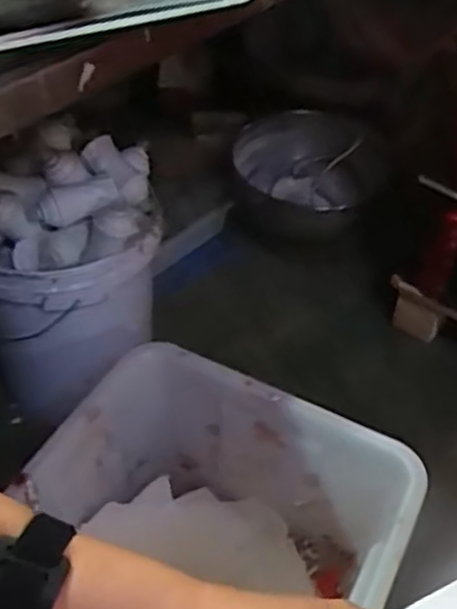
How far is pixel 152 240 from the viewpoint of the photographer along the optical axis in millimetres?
1065

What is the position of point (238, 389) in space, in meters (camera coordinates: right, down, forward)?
(0.014, 0.115, 0.986)

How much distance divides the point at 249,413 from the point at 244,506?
0.200 meters

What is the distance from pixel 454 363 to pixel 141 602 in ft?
3.837

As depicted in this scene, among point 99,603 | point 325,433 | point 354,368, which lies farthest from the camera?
point 354,368

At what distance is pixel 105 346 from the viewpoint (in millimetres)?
1099

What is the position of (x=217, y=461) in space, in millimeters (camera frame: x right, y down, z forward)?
(-17, 234, 1089)

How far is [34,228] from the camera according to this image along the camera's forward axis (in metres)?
0.985

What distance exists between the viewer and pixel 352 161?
172.5 cm

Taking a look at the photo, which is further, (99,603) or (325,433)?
(325,433)

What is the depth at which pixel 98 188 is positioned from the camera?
1.025 m

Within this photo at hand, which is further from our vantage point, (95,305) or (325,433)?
(95,305)

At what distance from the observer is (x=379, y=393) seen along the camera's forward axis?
1464 mm

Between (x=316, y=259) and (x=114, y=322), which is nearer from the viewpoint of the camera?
(x=114, y=322)

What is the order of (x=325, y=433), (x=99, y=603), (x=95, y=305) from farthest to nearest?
1. (x=95, y=305)
2. (x=325, y=433)
3. (x=99, y=603)

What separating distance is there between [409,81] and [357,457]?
1.005 meters

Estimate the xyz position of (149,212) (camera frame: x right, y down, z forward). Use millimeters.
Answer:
(-113, -132, 1069)

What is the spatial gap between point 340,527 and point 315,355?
19.22 inches

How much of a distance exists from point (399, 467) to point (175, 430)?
1.108ft

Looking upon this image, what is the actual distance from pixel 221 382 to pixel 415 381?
0.588m

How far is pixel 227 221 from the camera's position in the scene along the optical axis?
4.967 feet

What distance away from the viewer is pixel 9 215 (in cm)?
97.7

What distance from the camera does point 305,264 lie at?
59.25 inches
